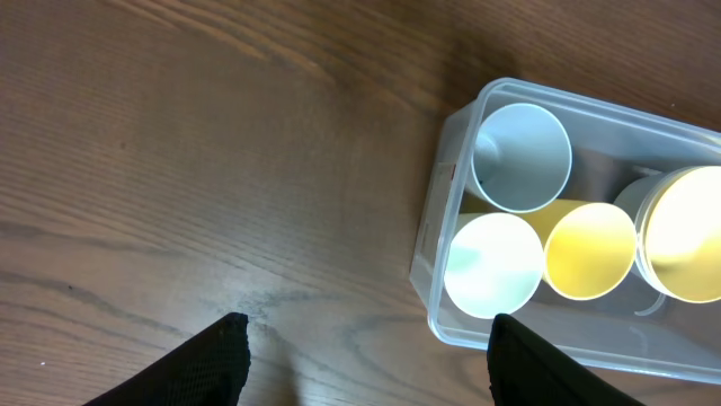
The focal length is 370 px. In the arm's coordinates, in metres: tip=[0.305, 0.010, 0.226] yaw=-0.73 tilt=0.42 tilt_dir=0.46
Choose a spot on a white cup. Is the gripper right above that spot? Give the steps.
White cup: pixel (497, 259)
Where the gripper would land: (322, 222)
Offset right in the picture ≈ 0.123 m
Offset up in the picture ≈ -0.019 m
Picture right, in the arm's axes = (cos(yaw), sin(yaw)) = (cos(-0.73), sin(-0.73)) = (0.745, -0.667)
Picture up, in the arm's axes = (-sin(yaw), cos(yaw)) = (0.667, 0.745)
Move = offset right · picture right + offset up · picture up = 0.123 · (0.745, -0.667) + (-0.019) · (0.667, 0.745) = (0.079, -0.096) m
New position = tip + move = (0.305, 0.010) + (0.079, -0.096) = (0.384, -0.086) m
Length of the move = √(0.079² + (-0.096)²) = 0.124 m
Lined up (within 0.02 m)? 0.124 ≥ 0.02, so no
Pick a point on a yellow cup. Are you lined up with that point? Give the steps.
Yellow cup: pixel (587, 231)
Where the gripper would land: (322, 222)
Offset right in the picture ≈ 0.200 m
Offset up in the picture ≈ 0.000 m
Picture right, in the arm's axes = (cos(yaw), sin(yaw)) = (cos(-0.73), sin(-0.73)) = (0.745, -0.667)
Picture up, in the arm's axes = (-sin(yaw), cos(yaw)) = (0.667, 0.745)
Move = offset right · picture right + offset up · picture up = 0.200 · (0.745, -0.667) + 0.000 · (0.667, 0.745) = (0.149, -0.133) m
New position = tip + move = (0.305, 0.010) + (0.149, -0.133) = (0.454, -0.123) m
Length of the move = √(0.149² + (-0.133)²) = 0.200 m
Lined up (within 0.02 m)? 0.200 ≥ 0.02, so no
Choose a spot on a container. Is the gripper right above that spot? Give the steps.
Container: pixel (659, 342)
Where the gripper would land: (322, 222)
Offset right in the picture ≈ 0.348 m
Offset up in the picture ≈ -0.129 m
Picture right, in the arm's axes = (cos(yaw), sin(yaw)) = (cos(-0.73), sin(-0.73)) = (0.745, -0.667)
Picture up, in the arm's axes = (-sin(yaw), cos(yaw)) = (0.667, 0.745)
Move = offset right · picture right + offset up · picture up = 0.348 · (0.745, -0.667) + (-0.129) · (0.667, 0.745) = (0.173, -0.328) m
New position = tip + move = (0.305, 0.010) + (0.173, -0.328) = (0.478, -0.318) m
Length of the move = √(0.173² + (-0.328)²) = 0.371 m
Lined up (within 0.02 m)? 0.371 ≥ 0.02, so no
